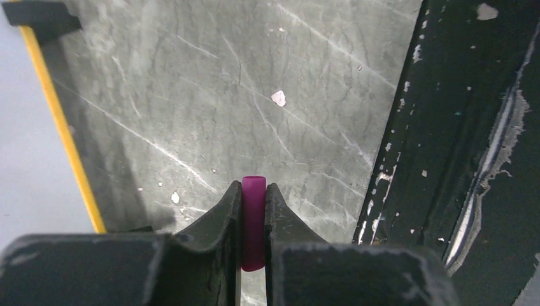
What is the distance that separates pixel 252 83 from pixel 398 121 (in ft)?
0.32

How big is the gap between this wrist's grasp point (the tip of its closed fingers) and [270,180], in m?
0.05

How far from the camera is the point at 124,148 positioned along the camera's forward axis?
20.5 cm

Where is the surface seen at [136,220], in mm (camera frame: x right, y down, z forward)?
(-104, 52, 215)

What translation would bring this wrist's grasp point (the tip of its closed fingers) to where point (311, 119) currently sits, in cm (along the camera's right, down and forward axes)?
(3.4, -4.1, 3.5)

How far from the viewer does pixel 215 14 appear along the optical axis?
0.588ft

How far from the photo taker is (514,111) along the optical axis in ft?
0.54

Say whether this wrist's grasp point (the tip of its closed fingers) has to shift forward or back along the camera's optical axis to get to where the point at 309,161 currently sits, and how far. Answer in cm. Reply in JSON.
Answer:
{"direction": "forward", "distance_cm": 4.0}

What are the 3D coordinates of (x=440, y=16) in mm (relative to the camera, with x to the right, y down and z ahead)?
(103, -83, 163)

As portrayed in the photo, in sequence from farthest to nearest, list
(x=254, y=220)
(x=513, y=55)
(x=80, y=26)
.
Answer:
(x=80, y=26), (x=513, y=55), (x=254, y=220)

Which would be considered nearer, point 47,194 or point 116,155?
point 47,194

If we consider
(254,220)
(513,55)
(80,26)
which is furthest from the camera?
(80,26)

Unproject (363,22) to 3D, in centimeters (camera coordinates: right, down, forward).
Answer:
(5.8, -8.2, 17.0)

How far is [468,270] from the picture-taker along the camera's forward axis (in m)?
0.18

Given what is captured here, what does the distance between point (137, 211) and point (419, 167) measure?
208mm

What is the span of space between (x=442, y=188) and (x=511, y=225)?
0.05 metres

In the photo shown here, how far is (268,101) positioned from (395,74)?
8.3cm

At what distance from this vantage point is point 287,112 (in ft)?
0.61

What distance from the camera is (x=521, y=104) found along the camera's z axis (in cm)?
16.2

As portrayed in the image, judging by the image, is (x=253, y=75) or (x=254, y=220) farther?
(x=253, y=75)

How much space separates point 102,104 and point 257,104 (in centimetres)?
11.5

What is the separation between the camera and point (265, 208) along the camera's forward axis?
10.8 centimetres

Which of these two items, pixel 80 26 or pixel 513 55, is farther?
pixel 80 26

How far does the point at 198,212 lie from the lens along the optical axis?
0.679 feet

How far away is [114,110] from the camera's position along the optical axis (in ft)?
0.66

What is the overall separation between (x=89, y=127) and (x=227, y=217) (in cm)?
17.0

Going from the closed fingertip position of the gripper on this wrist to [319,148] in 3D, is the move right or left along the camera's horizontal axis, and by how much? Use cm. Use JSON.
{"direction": "right", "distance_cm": 4.0}
